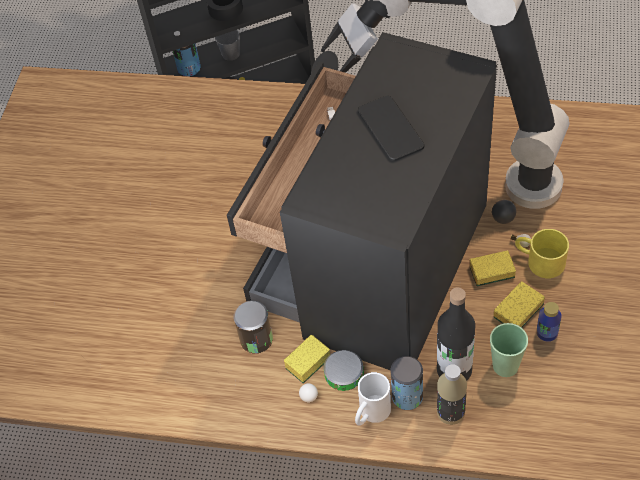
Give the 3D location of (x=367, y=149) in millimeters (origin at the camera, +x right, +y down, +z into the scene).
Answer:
(92, -175, 2122)

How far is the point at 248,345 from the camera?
7.854 feet

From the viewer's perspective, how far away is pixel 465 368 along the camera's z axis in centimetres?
229.4

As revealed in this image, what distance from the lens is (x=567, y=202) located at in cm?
259.4

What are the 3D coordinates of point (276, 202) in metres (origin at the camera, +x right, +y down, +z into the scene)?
(-0.091, -0.078, 2.292)

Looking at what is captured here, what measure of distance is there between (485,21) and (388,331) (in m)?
0.65

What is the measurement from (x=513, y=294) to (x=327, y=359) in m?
0.44

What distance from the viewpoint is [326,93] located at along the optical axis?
2.46 m

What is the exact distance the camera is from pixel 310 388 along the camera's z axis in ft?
7.61

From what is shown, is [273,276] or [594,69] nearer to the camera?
[273,276]

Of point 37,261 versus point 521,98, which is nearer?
point 521,98

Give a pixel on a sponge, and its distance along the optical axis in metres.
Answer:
(492, 268), 2.469 metres

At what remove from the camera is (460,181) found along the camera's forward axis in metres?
2.24

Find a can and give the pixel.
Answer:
[253, 327]

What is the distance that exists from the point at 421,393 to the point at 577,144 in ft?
2.63

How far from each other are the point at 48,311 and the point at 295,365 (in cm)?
60.8

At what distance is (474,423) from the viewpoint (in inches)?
90.05

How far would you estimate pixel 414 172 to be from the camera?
2.08 m

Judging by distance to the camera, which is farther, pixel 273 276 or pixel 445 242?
pixel 273 276
